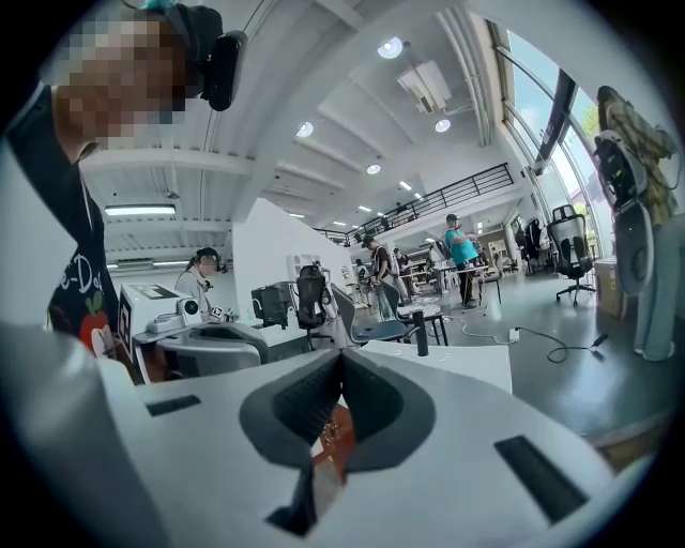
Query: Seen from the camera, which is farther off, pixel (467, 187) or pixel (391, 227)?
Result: pixel (391, 227)
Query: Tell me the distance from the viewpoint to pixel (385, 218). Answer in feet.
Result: 22.1
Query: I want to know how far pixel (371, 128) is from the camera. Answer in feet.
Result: 14.3
